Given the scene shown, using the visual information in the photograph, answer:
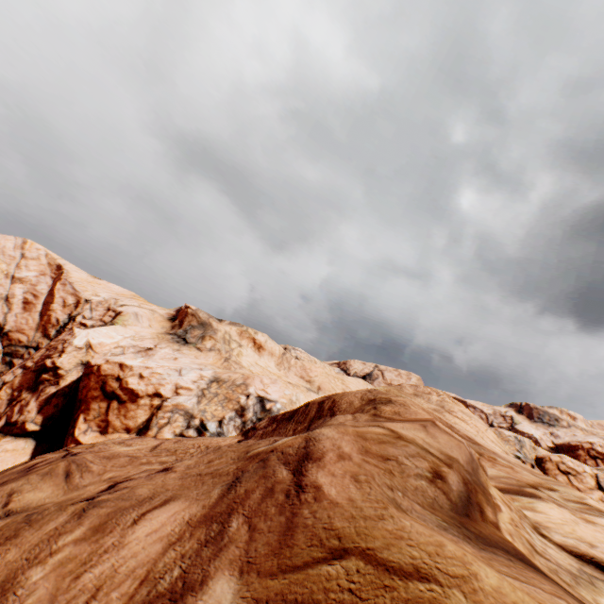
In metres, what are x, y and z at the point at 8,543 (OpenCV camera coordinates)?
(-4.07, 3.35, 4.19)

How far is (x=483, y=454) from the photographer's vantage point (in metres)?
9.12

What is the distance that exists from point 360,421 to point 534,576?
5.30 m

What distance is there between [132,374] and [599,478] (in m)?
62.0

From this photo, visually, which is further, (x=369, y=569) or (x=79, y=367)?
(x=79, y=367)

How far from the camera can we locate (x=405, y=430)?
24.6 feet

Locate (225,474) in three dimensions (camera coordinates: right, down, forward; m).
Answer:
(-1.62, 3.63, 6.36)

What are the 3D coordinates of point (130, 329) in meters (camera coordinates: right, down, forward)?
(-19.00, 3.09, 33.50)

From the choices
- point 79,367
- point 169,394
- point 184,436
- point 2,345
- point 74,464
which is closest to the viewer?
point 74,464

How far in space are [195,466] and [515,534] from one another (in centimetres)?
656

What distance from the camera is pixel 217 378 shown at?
2642 centimetres

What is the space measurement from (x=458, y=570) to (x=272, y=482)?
3134mm

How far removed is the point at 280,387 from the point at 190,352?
1189 centimetres

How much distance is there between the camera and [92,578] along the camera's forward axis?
384 centimetres

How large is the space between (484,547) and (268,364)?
122 ft

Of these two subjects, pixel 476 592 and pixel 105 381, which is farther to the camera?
pixel 105 381

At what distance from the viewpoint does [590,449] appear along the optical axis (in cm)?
7531

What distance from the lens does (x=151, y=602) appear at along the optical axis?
358cm

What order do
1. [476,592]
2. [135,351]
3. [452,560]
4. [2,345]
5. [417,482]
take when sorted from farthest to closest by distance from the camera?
[2,345] > [135,351] > [417,482] > [452,560] > [476,592]

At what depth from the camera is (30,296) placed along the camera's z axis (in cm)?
3472

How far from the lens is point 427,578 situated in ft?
10.7

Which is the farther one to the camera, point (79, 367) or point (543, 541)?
point (79, 367)

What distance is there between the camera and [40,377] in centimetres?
2477
